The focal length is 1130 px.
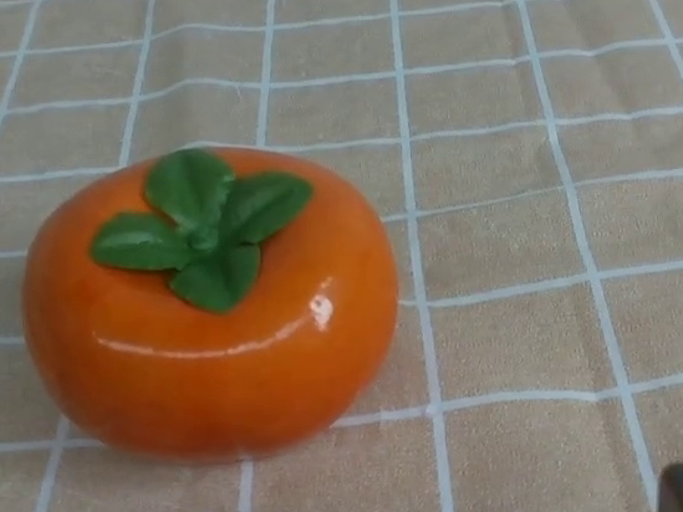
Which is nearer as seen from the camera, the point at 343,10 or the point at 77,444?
the point at 77,444

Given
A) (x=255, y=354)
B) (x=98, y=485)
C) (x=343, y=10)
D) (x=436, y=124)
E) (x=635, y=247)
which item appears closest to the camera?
(x=255, y=354)

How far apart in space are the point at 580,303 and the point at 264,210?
0.097 metres

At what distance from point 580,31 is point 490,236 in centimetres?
11.8

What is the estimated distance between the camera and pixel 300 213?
0.259 m

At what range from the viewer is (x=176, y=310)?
245 mm

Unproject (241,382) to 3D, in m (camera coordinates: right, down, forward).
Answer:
(-0.021, 0.027, 0.243)

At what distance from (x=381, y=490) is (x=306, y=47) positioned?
205 millimetres

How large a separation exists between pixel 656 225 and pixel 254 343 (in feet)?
0.462

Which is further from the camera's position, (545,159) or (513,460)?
(545,159)

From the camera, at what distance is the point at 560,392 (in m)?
0.284

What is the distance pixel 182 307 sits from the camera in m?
0.246

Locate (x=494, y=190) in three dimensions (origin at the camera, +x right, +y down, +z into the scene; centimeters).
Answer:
(4.7, -2.0, 34.6)

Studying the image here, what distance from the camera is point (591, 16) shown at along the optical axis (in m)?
0.415

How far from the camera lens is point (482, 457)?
0.272m

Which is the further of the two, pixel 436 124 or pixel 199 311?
pixel 436 124

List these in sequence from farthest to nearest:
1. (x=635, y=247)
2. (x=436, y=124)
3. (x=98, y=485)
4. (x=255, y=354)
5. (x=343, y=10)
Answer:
(x=343, y=10), (x=436, y=124), (x=635, y=247), (x=98, y=485), (x=255, y=354)

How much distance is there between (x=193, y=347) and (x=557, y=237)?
12.9 cm

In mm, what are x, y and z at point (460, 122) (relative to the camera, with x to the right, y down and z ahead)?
(40, -45, 376)

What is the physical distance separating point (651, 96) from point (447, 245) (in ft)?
0.322

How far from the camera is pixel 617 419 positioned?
0.903ft

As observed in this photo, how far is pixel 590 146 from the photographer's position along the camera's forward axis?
1.174 feet

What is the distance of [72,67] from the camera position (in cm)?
43.1
